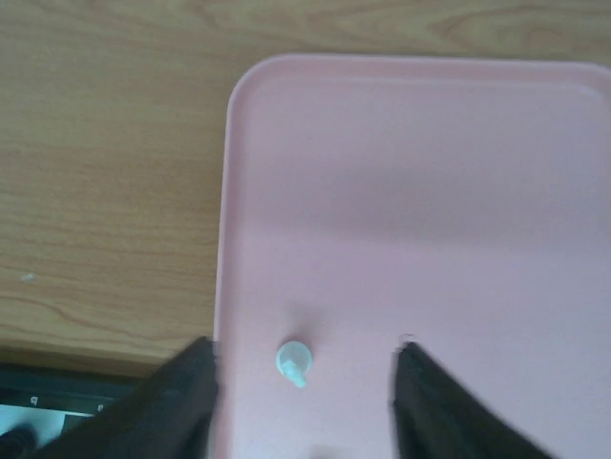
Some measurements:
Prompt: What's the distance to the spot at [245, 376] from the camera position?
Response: 189 millimetres from the camera.

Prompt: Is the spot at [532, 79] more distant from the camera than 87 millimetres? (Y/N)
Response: Y.

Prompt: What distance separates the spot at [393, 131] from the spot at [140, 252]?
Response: 152 millimetres

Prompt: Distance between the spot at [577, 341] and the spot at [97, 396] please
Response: 240 millimetres or so.

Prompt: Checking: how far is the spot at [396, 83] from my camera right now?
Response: Somewhere near 209 millimetres.

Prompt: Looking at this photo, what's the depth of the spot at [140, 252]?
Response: About 199 millimetres.

